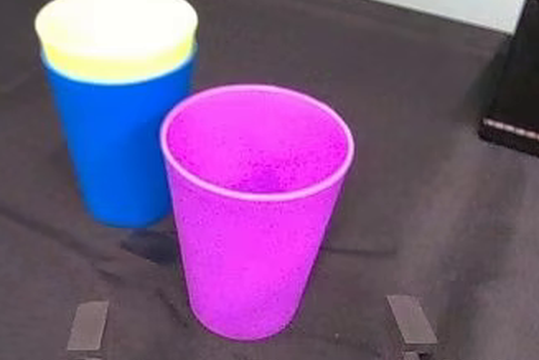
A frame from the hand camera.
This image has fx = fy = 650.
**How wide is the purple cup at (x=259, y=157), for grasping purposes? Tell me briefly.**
Edge to edge, the purple cup at (x=259, y=157) spans 5.4 cm.

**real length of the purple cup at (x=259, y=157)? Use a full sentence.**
From one end to the other, the purple cup at (x=259, y=157) is roughly 9.2 cm.

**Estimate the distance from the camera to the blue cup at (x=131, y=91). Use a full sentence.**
Along the camera's viewing axis, the blue cup at (x=131, y=91) is 24.5 cm out.

